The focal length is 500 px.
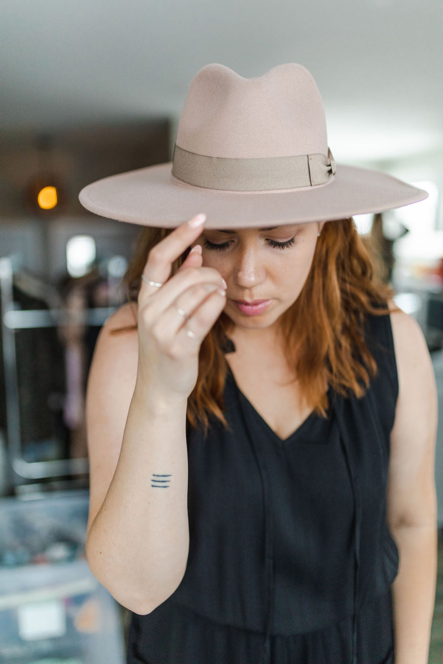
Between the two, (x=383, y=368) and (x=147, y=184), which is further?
(x=383, y=368)

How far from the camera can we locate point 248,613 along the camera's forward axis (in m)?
0.71

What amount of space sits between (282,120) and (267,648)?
707mm

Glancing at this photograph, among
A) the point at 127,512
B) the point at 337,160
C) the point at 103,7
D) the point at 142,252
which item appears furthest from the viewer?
the point at 337,160

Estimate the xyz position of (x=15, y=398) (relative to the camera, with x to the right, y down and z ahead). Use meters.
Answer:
(-1.02, 0.33, 2.47)

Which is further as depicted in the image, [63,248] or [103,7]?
[63,248]

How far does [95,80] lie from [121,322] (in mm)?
989

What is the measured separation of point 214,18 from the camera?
3.30ft

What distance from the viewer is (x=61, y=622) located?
1523mm

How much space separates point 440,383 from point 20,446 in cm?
199

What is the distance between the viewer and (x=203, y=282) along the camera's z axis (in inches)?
17.6

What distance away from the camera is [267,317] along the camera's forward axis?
2.10ft

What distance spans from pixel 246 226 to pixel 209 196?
0.33 feet

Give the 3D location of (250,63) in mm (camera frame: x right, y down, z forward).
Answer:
(67, -627, 1165)

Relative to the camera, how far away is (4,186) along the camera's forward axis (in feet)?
11.1

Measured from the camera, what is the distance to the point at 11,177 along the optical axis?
11.1 ft

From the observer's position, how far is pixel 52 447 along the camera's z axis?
2.58 metres

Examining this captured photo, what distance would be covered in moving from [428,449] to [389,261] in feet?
4.84

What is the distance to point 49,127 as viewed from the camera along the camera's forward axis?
208 centimetres

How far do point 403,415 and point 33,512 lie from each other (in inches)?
65.6

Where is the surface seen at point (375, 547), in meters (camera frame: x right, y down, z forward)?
(0.23, 0.32, 0.75)

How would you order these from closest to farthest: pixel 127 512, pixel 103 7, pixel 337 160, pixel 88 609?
pixel 127 512
pixel 103 7
pixel 88 609
pixel 337 160

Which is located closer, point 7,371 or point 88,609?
point 88,609
